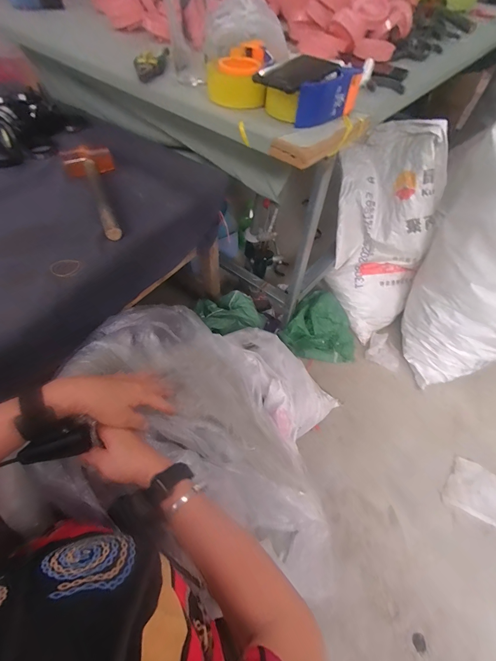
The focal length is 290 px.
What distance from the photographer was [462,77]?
169.1 cm

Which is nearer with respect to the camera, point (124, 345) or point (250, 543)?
point (250, 543)

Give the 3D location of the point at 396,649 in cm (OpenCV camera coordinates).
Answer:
(31.3, 67.0, 61.7)

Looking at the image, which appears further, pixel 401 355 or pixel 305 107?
pixel 401 355

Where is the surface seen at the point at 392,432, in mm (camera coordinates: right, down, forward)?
(423, 298, 860)

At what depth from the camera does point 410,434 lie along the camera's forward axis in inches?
33.55

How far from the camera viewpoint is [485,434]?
875 mm

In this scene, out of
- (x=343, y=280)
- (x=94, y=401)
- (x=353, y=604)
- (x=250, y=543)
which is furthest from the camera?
(x=343, y=280)

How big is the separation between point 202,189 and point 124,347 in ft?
1.439

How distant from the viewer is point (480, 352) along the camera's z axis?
838 mm

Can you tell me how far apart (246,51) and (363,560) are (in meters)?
1.112

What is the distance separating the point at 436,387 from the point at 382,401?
0.686 feet

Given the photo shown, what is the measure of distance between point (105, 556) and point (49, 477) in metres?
0.176

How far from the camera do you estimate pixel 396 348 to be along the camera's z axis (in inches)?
42.05

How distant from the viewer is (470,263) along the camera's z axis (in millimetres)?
727

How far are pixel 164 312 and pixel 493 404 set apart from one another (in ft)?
3.411

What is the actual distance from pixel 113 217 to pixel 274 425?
50.3 centimetres

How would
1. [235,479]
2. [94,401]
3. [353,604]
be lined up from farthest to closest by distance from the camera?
[353,604] → [235,479] → [94,401]

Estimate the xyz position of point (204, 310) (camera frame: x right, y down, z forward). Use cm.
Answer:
(-13.0, -6.0, 87.8)

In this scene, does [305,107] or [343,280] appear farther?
[343,280]

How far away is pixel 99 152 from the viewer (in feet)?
2.208

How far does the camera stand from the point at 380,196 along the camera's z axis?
3.032 ft

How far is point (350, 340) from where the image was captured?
1.029m
